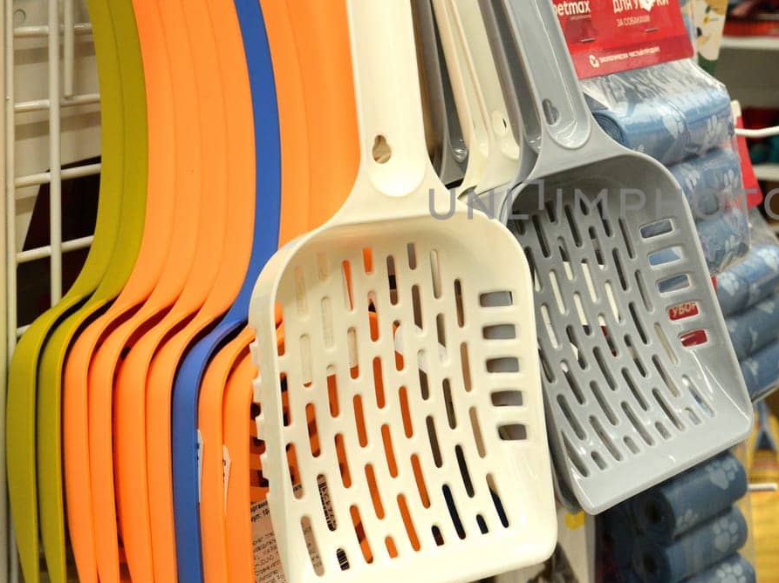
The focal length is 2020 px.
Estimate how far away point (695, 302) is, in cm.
90.0
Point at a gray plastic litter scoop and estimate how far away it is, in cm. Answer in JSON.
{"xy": [605, 269], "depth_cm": 88.8}
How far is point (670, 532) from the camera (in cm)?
93.1
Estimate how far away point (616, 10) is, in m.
0.944
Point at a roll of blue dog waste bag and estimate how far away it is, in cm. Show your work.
Pixel: (672, 125)
Edges: (598, 125), (731, 120)
Span in pixels = sqrt((731 - 598)^2 + (125 - 120)^2) = 133 px
Real span: about 6.1 cm
Distance from the camera = focal length * real span / span in pixels = 2020 * 6.1 / 133 = 92.6 cm
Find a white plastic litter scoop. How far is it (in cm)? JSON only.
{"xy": [395, 349], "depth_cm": 80.6}
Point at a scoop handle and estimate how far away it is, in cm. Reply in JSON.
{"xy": [384, 46], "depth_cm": 78.2}
